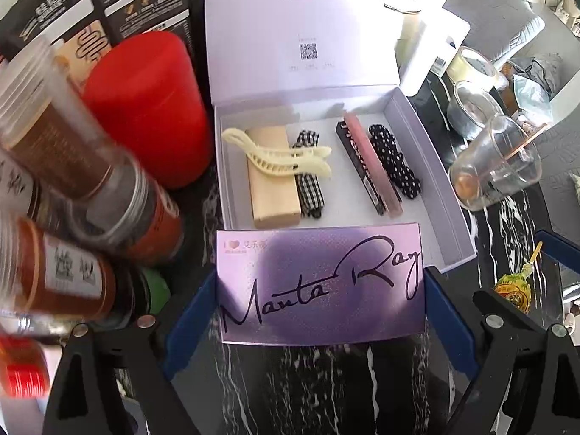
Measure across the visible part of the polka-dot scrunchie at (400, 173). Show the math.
True size ≈ 9.9 cm
Edges: (373, 124), (415, 197)
Apparent size = √((415 − 373)² + (197 − 124)²) = 84 px
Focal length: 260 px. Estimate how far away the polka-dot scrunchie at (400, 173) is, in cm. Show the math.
Distance from the camera = focal length × true size ÷ apparent size = 260 × 9.9 ÷ 84 = 30.6 cm
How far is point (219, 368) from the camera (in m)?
0.202
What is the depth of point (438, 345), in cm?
23.2
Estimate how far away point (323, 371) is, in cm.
21.4
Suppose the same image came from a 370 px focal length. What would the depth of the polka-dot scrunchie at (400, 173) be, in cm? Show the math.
Distance from the camera = focal length × true size ÷ apparent size = 370 × 9.9 ÷ 84 = 43.6 cm
